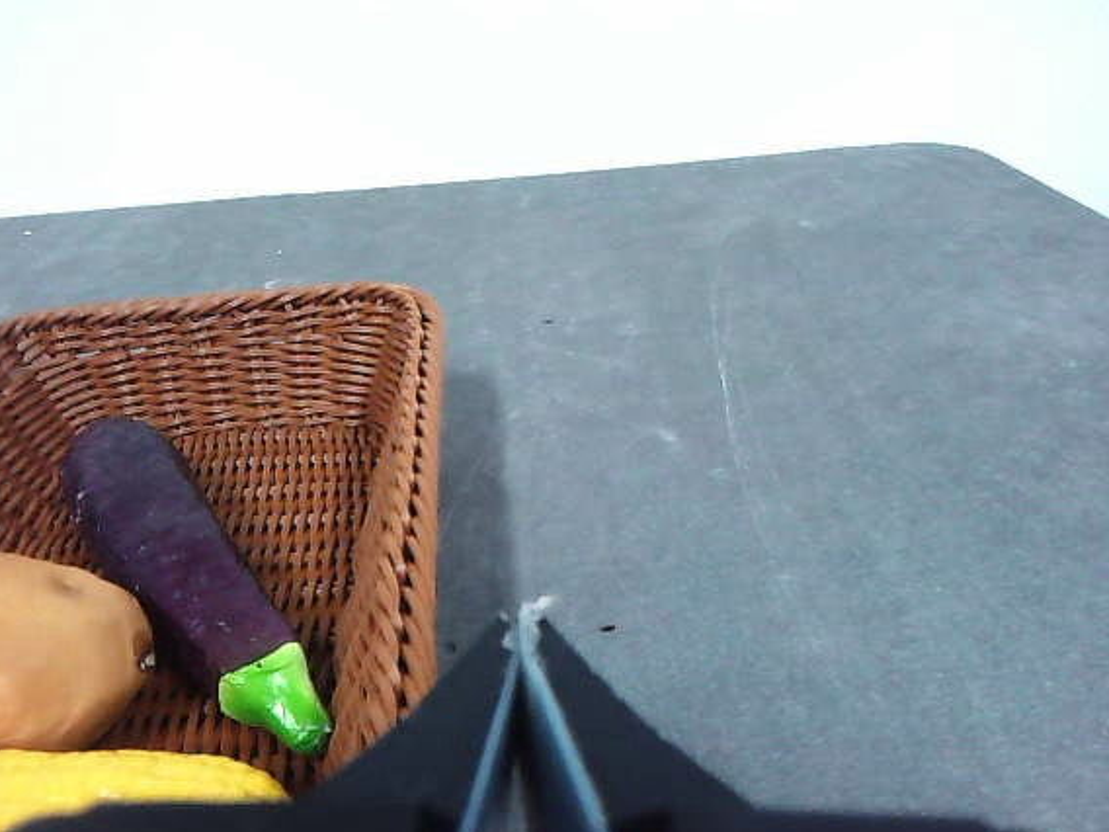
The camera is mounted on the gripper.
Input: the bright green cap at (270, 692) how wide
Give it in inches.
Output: about 0.9 inches
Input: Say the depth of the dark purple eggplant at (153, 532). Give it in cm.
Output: about 26.9 centimeters
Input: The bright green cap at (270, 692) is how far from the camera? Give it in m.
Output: about 0.236 meters
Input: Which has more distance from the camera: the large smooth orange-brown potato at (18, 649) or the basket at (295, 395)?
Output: the basket
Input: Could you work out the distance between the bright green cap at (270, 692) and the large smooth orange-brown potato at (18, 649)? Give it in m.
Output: about 0.061 meters
